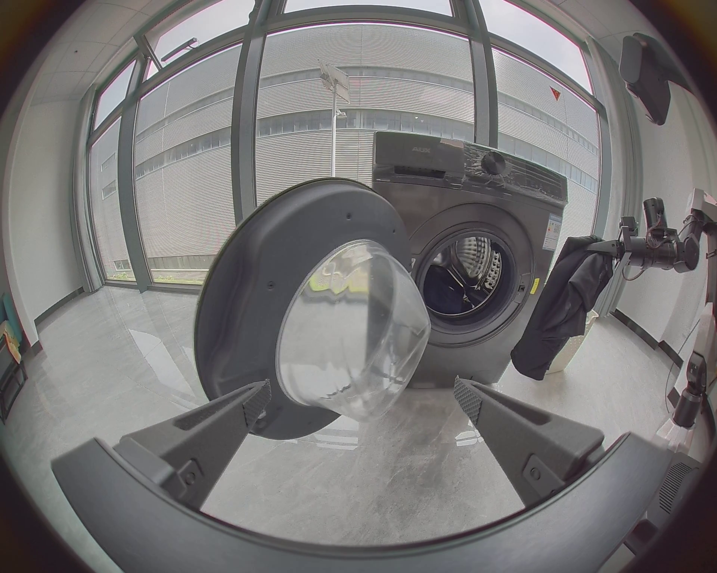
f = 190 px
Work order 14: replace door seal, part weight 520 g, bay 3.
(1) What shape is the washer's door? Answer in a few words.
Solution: Round, with a bulging centre
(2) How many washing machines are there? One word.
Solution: One
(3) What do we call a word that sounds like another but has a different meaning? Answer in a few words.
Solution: A homophone
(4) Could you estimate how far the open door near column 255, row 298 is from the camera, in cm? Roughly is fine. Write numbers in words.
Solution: Seventeen centimetres.
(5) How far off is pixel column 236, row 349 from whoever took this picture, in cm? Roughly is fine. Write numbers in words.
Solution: Sixteen centimetres.
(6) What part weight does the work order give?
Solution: The work order gives a part weight of 520 g.
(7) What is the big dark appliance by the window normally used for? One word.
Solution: Laundry
